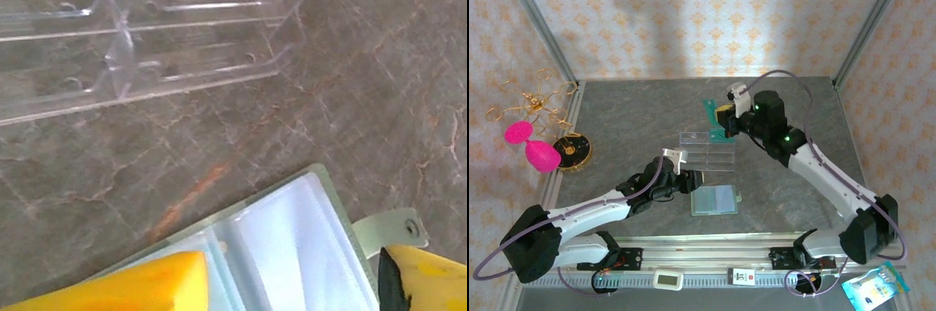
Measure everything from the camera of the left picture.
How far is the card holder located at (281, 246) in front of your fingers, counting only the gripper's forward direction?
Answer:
About 10 cm along the axis.
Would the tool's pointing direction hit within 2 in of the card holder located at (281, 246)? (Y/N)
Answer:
N
